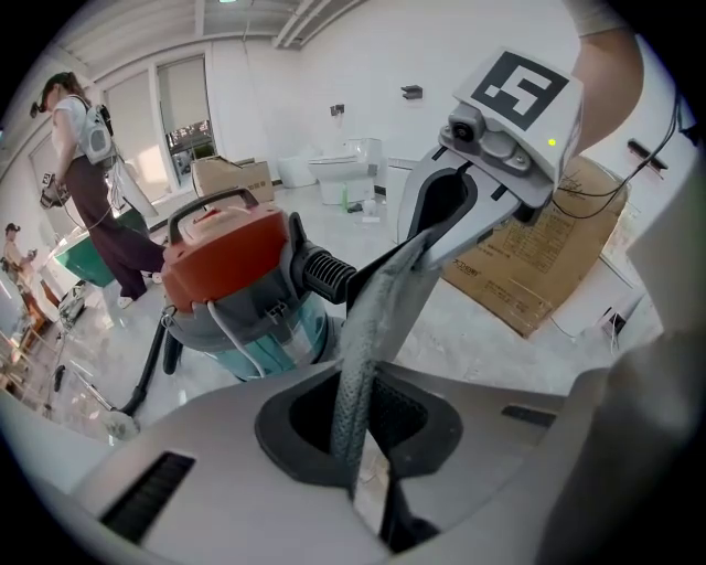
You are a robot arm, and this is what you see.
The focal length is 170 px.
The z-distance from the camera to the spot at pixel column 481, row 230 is 10.1 centimetres.
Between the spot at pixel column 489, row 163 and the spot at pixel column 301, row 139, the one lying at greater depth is the spot at pixel column 301, row 139.
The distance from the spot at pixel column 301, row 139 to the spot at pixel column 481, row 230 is 327.5 centimetres.
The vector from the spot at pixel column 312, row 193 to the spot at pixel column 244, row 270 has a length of 212.0 centimetres.
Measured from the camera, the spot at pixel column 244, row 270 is 17.5 centimetres away.
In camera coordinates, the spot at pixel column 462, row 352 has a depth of 48.0 centimetres.
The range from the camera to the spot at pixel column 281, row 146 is 227.0 centimetres.
